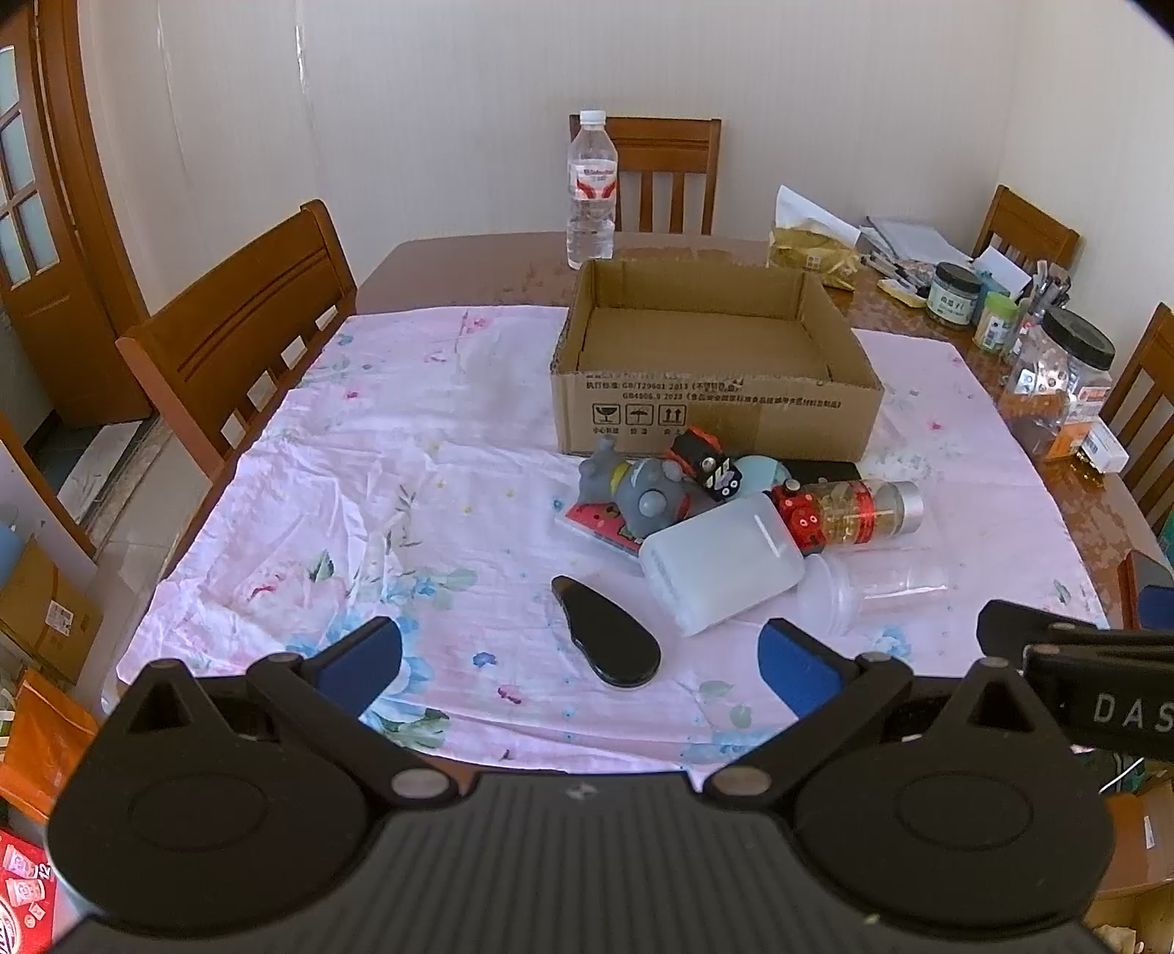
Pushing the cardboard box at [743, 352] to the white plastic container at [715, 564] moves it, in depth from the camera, closer
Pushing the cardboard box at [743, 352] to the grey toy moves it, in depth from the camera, closer
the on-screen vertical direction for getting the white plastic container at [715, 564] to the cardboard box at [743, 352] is up
